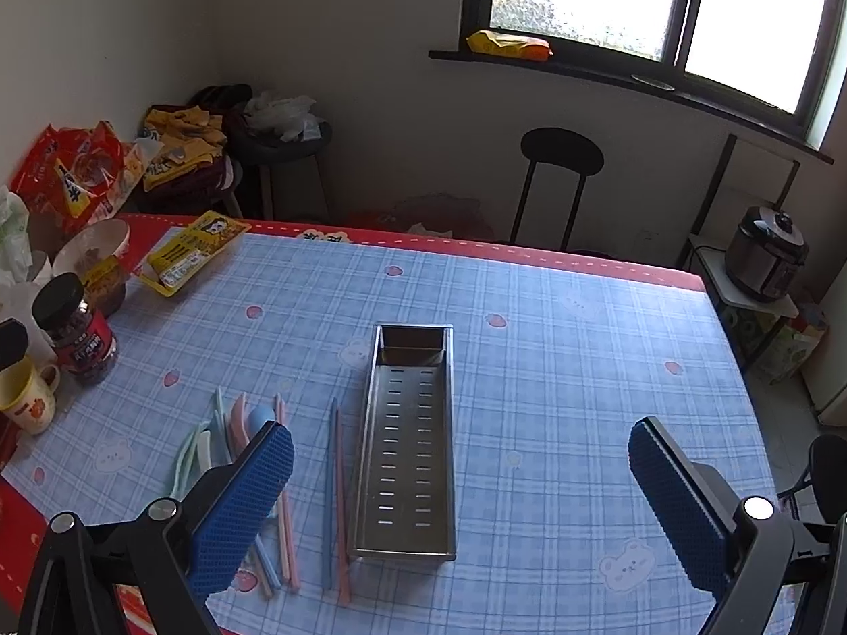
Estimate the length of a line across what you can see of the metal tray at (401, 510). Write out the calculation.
Physical span ~ 9.6 cm
Edge pixels: (362, 442), (451, 443)
Apparent span = sqrt((451 - 362)**2 + (443 - 442)**2) = 89 px
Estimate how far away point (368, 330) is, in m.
0.55
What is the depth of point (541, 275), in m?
0.66
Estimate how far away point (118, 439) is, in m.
0.37
